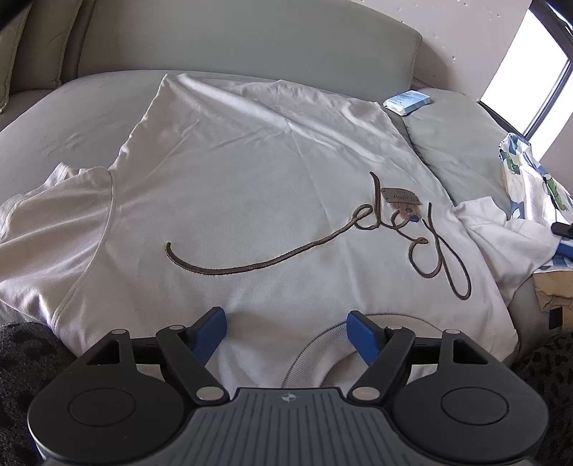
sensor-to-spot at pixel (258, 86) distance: 16.2 inches
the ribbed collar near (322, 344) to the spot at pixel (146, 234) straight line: 5.7 inches
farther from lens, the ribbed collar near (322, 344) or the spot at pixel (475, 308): the spot at pixel (475, 308)
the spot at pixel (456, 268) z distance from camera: 8.5 inches
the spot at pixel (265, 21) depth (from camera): 17.1 inches
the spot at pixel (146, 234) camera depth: 7.0 inches
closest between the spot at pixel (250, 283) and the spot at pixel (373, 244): the spot at pixel (250, 283)
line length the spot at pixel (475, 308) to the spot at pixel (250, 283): 7.6 inches
